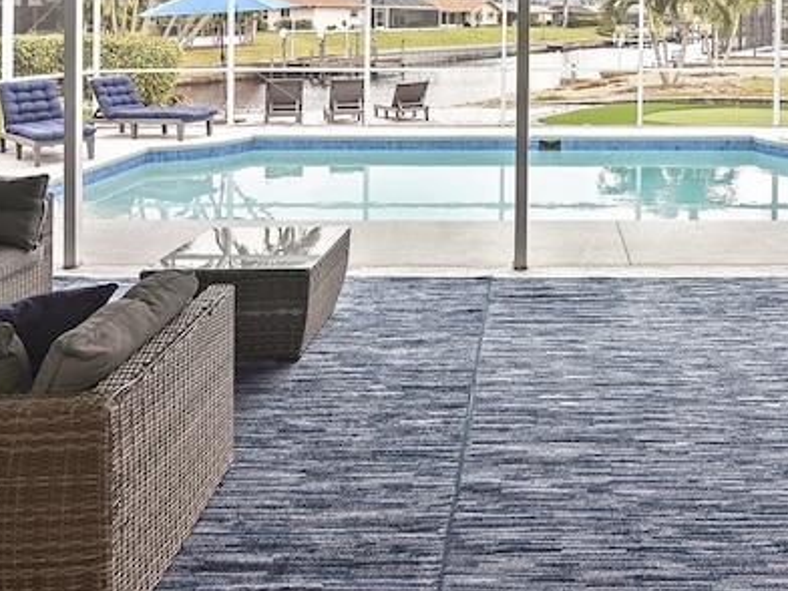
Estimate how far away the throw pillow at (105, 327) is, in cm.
279.1
